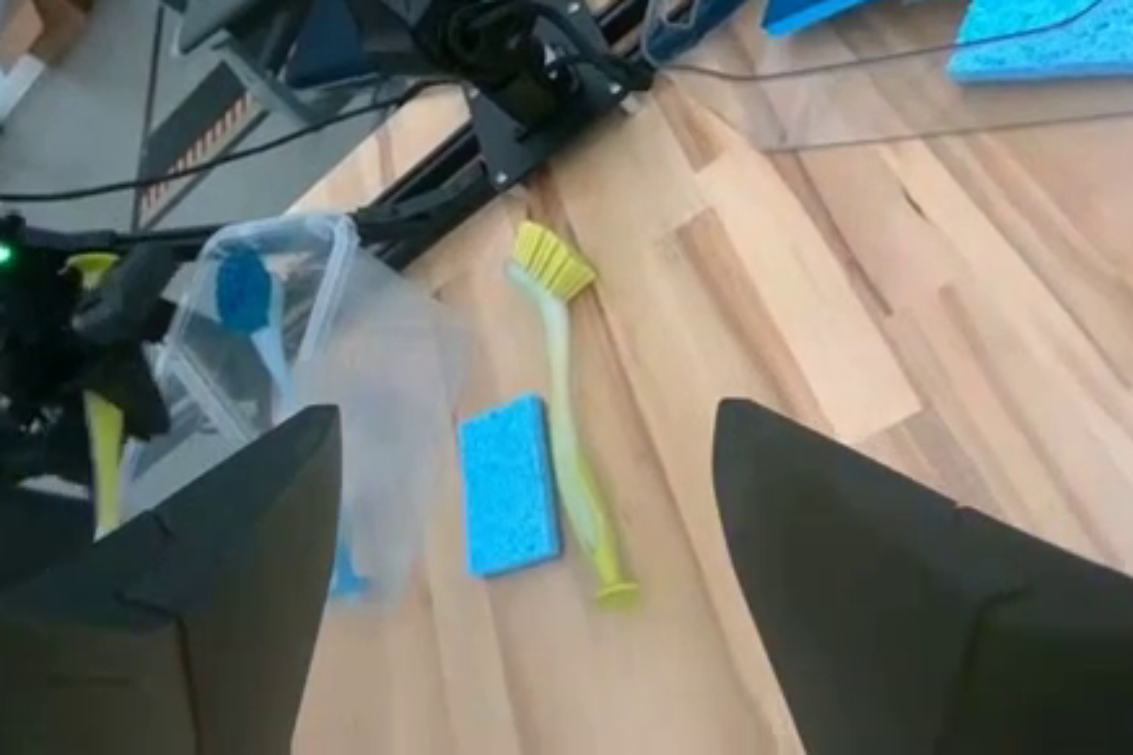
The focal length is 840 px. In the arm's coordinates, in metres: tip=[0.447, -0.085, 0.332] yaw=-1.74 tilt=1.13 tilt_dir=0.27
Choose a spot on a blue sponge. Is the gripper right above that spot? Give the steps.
Blue sponge: pixel (504, 434)
Where the gripper would land: (1077, 724)
Offset right in the image ≈ -0.251 m
Offset up in the image ≈ 0.189 m
Image right, in the arm's axes = (cos(yaw), sin(yaw)) = (cos(-1.74), sin(-1.74)) = (-0.168, -0.986)
Image up, in the arm's axes = (-sin(yaw), cos(yaw)) = (0.986, -0.168)
Move = offset right * image right + offset up * image up = -0.251 * (-0.168, -0.986) + 0.189 * (0.986, -0.168) = (0.229, 0.216) m
Target = tip + move = (0.447, -0.085) + (0.229, 0.216) = (0.676, 0.131) m
Length of the move = sqrt(0.229^2 + 0.216^2) = 0.315 m
Lined up (within 0.02 m)? 0.315 >= 0.02, so no
